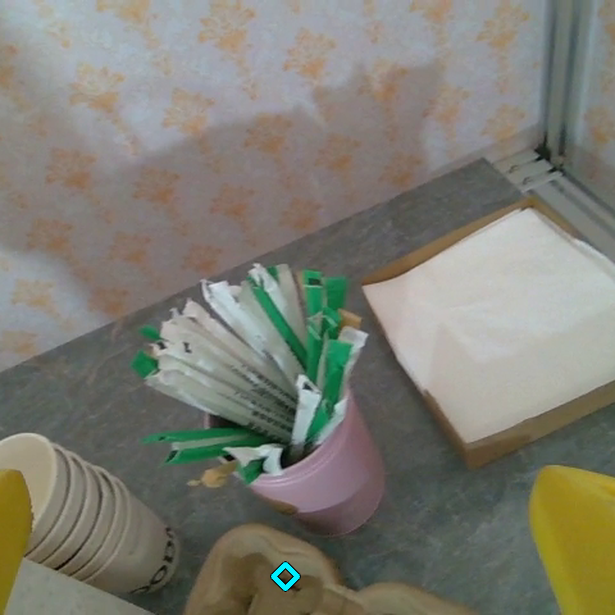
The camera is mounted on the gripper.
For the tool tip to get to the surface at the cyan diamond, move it 1 centimeter to the right, 28 centimeters down and 18 centimeters forward.
